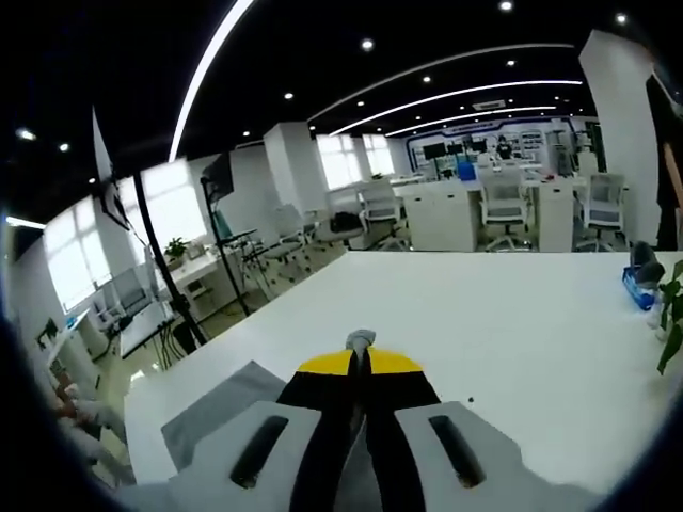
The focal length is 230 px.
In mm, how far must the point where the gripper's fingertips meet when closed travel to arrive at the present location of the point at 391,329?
401

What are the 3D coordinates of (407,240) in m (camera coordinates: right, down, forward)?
(0.772, -0.126, 3.153)

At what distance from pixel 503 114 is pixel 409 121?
2.926 metres

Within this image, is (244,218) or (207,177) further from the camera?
(244,218)

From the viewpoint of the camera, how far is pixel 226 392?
14.94 inches

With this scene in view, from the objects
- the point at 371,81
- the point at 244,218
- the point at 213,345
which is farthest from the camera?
the point at 244,218

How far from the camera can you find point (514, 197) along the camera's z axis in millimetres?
1860

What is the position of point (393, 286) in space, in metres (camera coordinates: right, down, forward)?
(0.125, 0.114, 0.687)

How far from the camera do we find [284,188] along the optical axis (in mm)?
4371

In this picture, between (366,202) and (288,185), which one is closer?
(366,202)

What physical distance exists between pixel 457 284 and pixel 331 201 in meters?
2.586

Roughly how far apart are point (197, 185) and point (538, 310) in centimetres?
525.1

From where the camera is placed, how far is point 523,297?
43.6 cm

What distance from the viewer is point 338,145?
19.368 ft

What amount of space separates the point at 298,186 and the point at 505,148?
4.818 meters

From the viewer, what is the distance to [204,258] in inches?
87.60

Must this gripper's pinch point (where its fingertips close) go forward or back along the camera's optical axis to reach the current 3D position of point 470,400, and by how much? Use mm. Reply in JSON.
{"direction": "forward", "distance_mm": 135}

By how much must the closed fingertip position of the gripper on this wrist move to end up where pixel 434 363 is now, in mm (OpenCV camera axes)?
(143, 158, 238)

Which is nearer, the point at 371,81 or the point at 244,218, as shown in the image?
the point at 371,81

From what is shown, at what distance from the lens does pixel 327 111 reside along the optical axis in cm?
426.6

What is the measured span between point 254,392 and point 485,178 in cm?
253.8

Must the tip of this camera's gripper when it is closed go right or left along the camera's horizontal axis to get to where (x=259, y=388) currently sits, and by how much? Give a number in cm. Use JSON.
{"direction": "left", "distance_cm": 21.0}

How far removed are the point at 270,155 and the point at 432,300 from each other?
4748 millimetres

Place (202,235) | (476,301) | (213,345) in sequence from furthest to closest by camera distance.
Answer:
1. (202,235)
2. (213,345)
3. (476,301)

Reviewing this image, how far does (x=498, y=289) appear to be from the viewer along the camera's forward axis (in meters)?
0.503

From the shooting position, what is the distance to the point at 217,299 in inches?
111.03

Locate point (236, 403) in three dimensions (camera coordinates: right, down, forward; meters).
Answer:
(-0.243, 0.323, 0.345)
